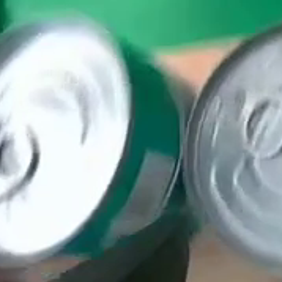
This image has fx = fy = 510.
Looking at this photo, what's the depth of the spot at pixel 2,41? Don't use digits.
twenty-one centimetres
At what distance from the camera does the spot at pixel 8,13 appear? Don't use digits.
sixty centimetres
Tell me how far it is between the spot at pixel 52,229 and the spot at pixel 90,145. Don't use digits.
three centimetres
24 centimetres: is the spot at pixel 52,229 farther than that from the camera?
no
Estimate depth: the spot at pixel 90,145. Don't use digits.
seventeen centimetres
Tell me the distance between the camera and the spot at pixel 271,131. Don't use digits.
sixteen centimetres
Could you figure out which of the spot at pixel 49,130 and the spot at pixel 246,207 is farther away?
the spot at pixel 49,130
